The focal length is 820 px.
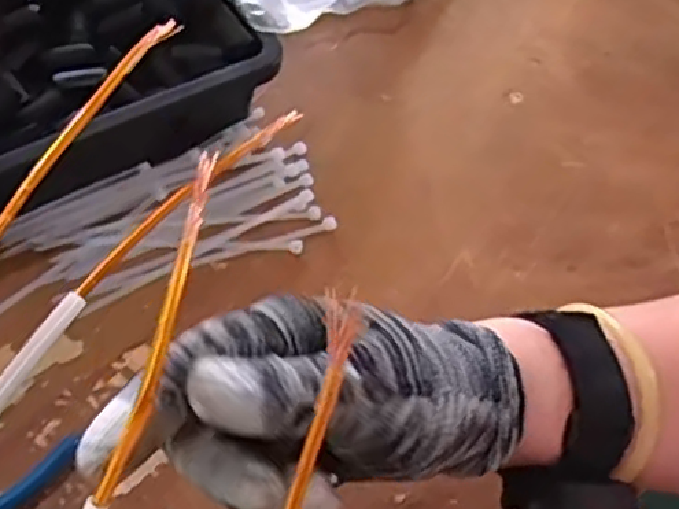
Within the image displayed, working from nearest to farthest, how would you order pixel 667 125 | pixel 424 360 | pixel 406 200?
1. pixel 424 360
2. pixel 406 200
3. pixel 667 125

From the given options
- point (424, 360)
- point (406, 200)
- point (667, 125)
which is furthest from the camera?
point (667, 125)

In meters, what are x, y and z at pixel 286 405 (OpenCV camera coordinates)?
(-0.017, 0.045, 0.253)

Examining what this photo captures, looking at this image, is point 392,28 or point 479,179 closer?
point 479,179

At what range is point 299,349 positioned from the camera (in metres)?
0.272

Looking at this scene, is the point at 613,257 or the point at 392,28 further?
the point at 392,28

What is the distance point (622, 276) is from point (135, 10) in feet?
1.041

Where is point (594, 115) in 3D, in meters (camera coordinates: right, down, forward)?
(0.154, -0.087, 0.535)

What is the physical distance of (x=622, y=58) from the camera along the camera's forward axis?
0.561 meters

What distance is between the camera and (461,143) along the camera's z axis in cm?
50.9

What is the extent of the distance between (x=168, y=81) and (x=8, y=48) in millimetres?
96

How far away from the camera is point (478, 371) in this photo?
0.979 ft

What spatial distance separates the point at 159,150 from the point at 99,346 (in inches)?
4.74

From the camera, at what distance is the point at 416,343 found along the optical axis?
0.286 m

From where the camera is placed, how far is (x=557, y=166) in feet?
1.679

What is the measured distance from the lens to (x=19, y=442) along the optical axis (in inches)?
15.01

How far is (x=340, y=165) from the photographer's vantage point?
1.582 ft

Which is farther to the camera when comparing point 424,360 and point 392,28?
point 392,28

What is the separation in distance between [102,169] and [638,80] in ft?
1.130

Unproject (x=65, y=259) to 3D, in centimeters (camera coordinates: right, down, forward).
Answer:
(-14.8, 0.3, 42.8)

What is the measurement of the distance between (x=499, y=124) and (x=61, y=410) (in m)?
0.308

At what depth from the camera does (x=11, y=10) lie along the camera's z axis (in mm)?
461
